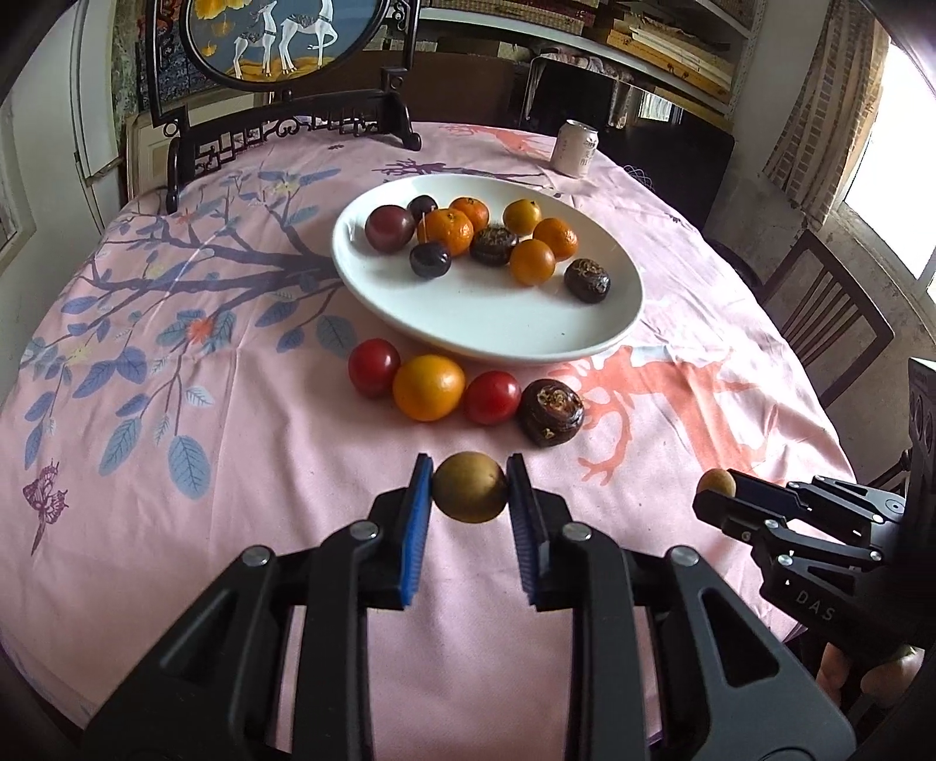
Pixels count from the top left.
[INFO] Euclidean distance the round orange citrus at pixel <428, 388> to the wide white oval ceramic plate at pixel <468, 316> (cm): 8.4
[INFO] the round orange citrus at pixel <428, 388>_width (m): 0.037
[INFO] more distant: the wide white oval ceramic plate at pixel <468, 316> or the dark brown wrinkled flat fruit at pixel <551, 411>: wide white oval ceramic plate
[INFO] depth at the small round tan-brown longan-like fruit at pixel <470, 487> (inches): 4.2
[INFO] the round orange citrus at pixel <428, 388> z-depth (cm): 18.2
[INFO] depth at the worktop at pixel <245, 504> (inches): 5.9
